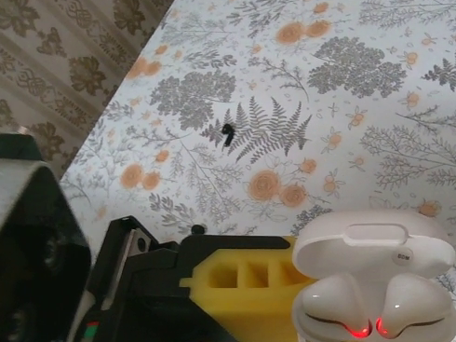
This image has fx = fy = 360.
<question>Tell me how wide the earbud at x=416, y=302 is.</question>
<answer>0.018 meters</answer>
